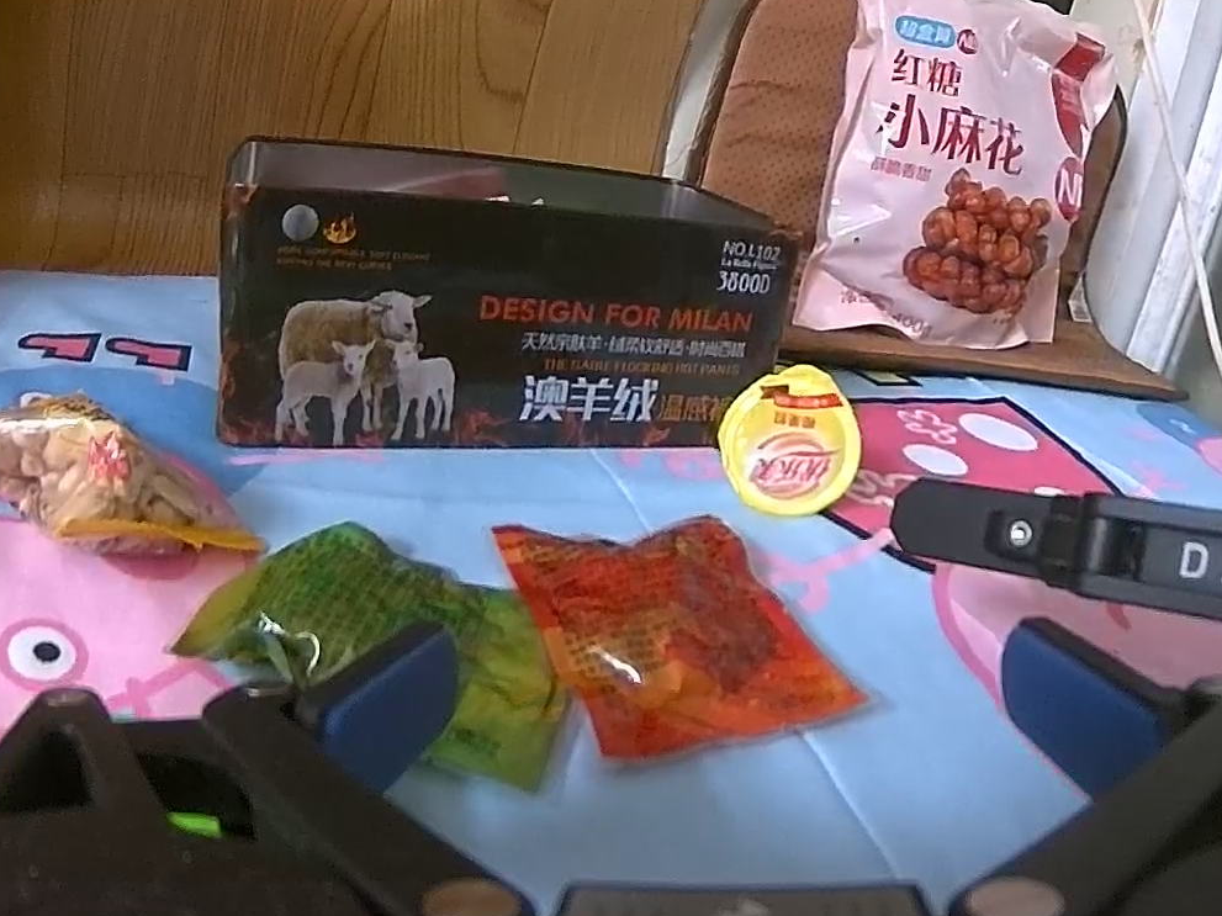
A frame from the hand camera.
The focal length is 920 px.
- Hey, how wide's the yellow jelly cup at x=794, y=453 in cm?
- Somewhere near 4.7 centimetres.
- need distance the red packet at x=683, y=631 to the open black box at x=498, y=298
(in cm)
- Estimated: 12.4 centimetres.
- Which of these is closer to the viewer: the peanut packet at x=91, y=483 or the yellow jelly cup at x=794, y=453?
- Looks like the peanut packet.
